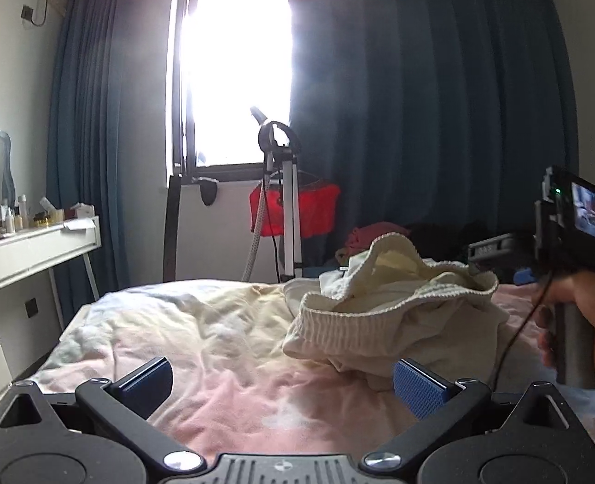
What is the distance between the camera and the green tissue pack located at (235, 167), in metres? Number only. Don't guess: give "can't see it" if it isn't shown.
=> can't see it
The spot at (321, 262) to the spot at (388, 157), how far, in metres? Number only.
=> 0.62
Locate the garment steamer stand and estimate the distance from the camera (metres). Don't guess: give "can't see it" if it isn't shown.
=> (288, 222), 1.16 metres
Point to the white dressing table. Don't guess: give "can't see it" if it isn't shown.
=> (0, 257)
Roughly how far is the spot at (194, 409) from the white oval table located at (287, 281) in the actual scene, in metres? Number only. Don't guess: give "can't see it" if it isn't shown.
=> can't see it
